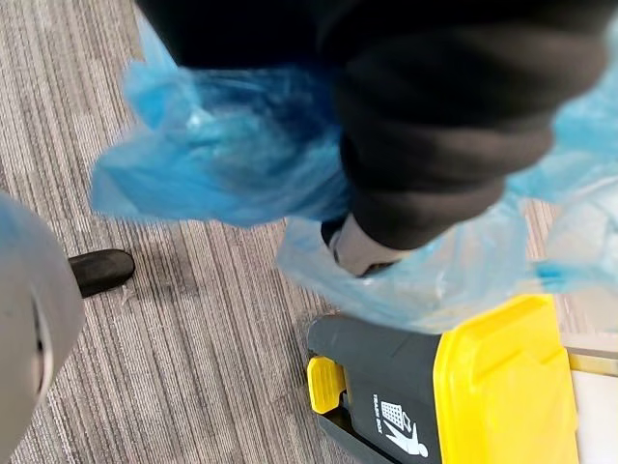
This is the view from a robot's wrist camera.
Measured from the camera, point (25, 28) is 19.4 in away.
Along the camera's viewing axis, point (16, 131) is 18.9 in out.
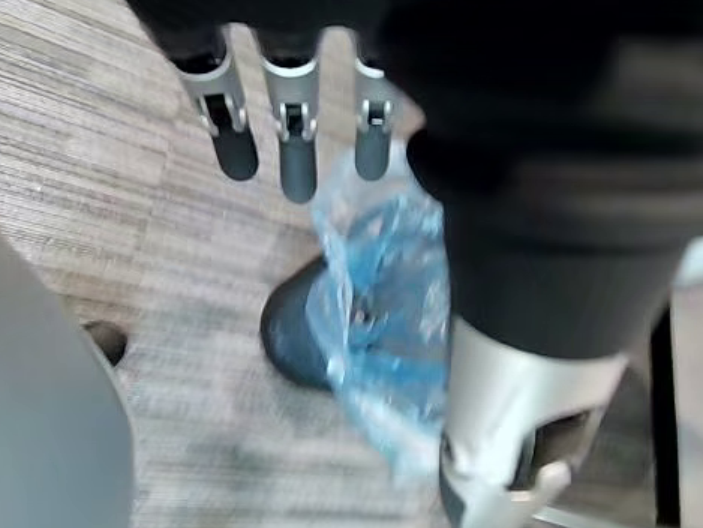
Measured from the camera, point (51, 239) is 20.7 in away.
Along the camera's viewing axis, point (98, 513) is 5.3 in out.
